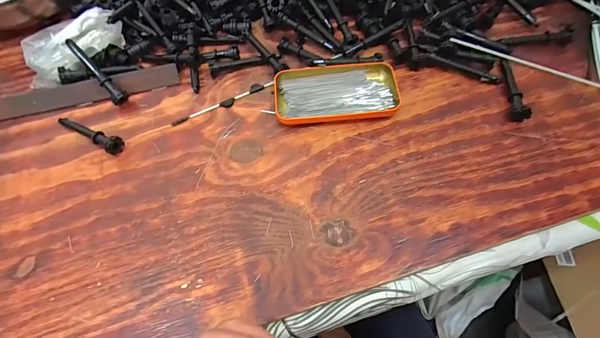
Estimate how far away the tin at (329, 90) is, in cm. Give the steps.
Edge pixels: (274, 98), (398, 87)
Physical span ≈ 14.8 cm
Apparent span = √((398 − 274)² + (98 − 87)²) = 124 px
Focal length ≈ 340 px
Distance = focal length × physical span / apparent span = 340 × 14.8 / 124 = 40.6 cm
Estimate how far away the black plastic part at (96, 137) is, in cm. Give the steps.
Edge pixels: (57, 121), (124, 145)
Physical span ≈ 8.1 cm
Apparent span = √((124 − 57)² + (145 − 121)²) = 71 px
Distance = focal length × physical span / apparent span = 340 × 8.1 / 71 = 38.8 cm
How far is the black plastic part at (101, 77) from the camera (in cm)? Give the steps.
Edge pixels: (65, 42), (125, 101)
Physical span ≈ 10.3 cm
Apparent span = √((125 − 65)² + (101 − 42)²) = 84 px
Distance = focal length × physical span / apparent span = 340 × 10.3 / 84 = 41.7 cm
